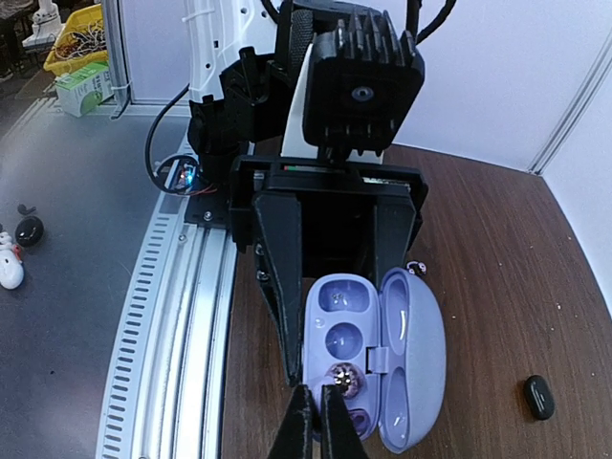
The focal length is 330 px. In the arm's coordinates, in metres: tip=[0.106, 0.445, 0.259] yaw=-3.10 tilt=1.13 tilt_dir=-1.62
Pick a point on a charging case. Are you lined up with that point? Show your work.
Charging case: at (385, 332)
Spot straight below the gripper: (272, 441)
Offset right in the image ≈ 0.025 m
Offset up in the image ≈ 0.024 m
Image right, in the arm's axes = (cos(yaw), sin(yaw)) = (cos(-3.10), sin(-3.10)) = (-0.999, -0.042)
Image up, in the arm's axes = (-sin(yaw), cos(yaw)) = (0.042, -0.999)
Move = offset right × image right + offset up × image up = 0.025 × (-0.999, -0.042) + 0.024 × (0.042, -0.999) = (-0.024, -0.025) m
New position = tip + move = (0.106, 0.445) + (-0.024, -0.025) = (0.082, 0.420) m
Distance to move = √((-0.024)² + (-0.025)²) = 0.035 m
Lined up (within 0.02 m)? 0.035 ≥ 0.02, so no
